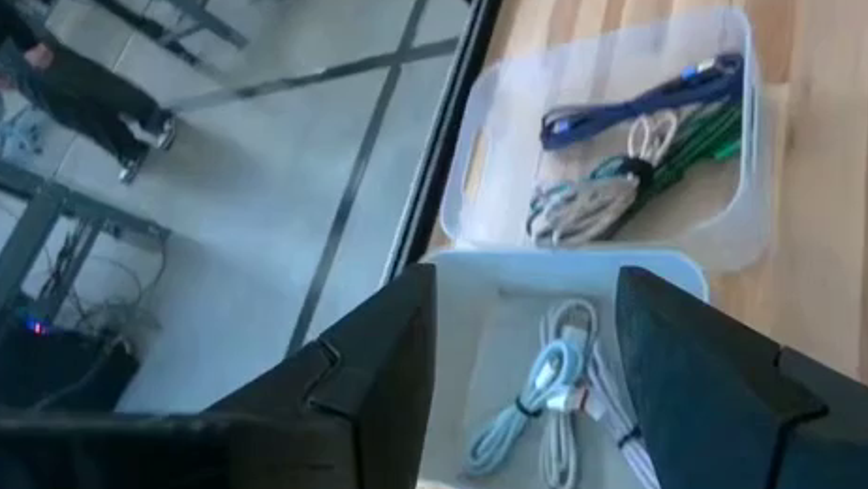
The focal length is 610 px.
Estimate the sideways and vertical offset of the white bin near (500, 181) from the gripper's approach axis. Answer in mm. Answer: You'd move 10 mm right and 103 mm down.
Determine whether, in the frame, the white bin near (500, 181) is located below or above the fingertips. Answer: In the frame, the white bin near (500, 181) is above the fingertips.
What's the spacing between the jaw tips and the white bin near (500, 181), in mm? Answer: 398 mm away.
